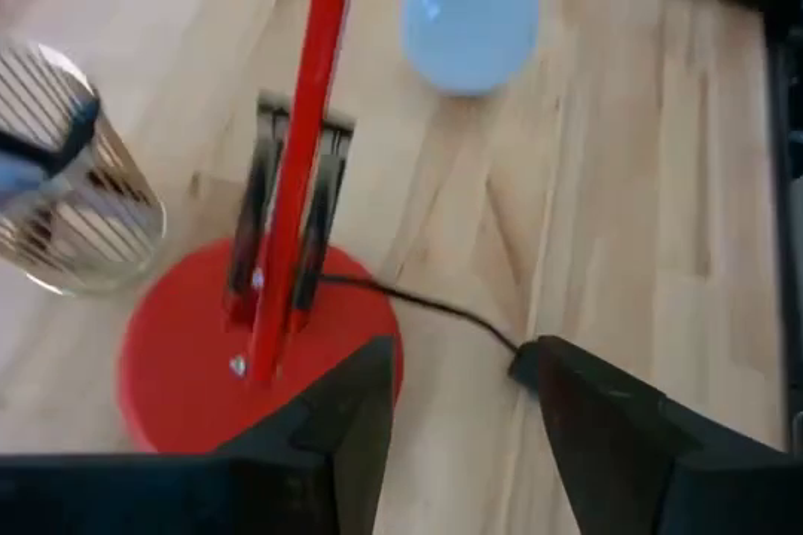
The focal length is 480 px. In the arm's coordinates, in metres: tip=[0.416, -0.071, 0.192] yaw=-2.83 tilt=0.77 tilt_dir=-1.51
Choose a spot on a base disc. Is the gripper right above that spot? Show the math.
Base disc: at (189, 403)
Spot straight below the gripper: (365, 428)
Offset right in the image ~ -0.093 m
Offset up in the image ~ 0.008 m
Image right, in the arm's axes = (cos(yaw), sin(yaw)) = (cos(-2.83), sin(-2.83)) = (-0.952, -0.307)
Image up, in the arm's axes = (-sin(yaw), cos(yaw)) = (0.307, -0.952)
Move = offset right * image right + offset up * image up = -0.093 * (-0.952, -0.307) + 0.008 * (0.307, -0.952) = (0.091, 0.021) m
Goal = tip + move = (0.416, -0.071) + (0.091, 0.021) = (0.507, -0.050) m
Distance to move = sqrt(0.091**2 + 0.021**2) = 0.093 m
Lined up (within 0.02 m)? 0.093 >= 0.02, so no
